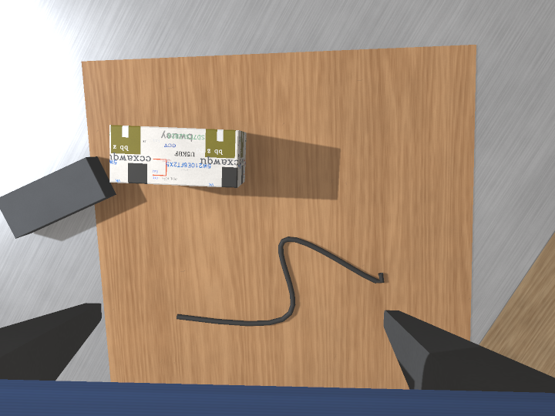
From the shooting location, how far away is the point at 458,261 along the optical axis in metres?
0.382

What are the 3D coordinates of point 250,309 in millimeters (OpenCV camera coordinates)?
(-23, 87, 391)

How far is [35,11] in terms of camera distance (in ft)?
1.191

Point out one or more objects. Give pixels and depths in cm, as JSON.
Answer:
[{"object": "box", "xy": [177, 156], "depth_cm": 31.6}, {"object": "block", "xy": [56, 196], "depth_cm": 35.8}]

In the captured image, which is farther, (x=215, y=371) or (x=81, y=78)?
(x=215, y=371)

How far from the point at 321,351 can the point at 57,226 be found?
0.249 meters

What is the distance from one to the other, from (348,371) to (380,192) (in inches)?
6.21

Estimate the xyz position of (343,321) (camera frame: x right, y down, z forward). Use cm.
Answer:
(5.6, 9.7, 39.1)

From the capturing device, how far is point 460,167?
37.2 cm

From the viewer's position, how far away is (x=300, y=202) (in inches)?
14.89

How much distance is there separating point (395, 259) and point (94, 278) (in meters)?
0.256

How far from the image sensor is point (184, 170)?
12.48 inches

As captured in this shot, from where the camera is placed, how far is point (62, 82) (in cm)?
37.0

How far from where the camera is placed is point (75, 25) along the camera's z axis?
364 millimetres

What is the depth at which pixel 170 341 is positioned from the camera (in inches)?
15.62

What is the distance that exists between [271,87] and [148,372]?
26.6 centimetres

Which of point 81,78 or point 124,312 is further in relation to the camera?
point 124,312

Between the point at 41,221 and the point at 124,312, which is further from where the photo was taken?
the point at 124,312
